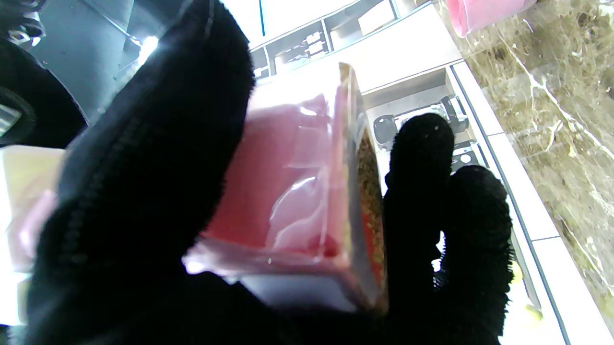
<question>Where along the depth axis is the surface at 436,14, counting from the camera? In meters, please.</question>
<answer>0.808</answer>
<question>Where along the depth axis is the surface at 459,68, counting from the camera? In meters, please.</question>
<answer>0.725</answer>
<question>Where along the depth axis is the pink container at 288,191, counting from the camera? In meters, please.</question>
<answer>0.077</answer>
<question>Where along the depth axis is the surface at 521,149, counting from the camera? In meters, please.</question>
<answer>0.455</answer>
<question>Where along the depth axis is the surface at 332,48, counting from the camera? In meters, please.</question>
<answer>0.951</answer>
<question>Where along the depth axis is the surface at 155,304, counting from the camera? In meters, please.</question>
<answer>0.050</answer>
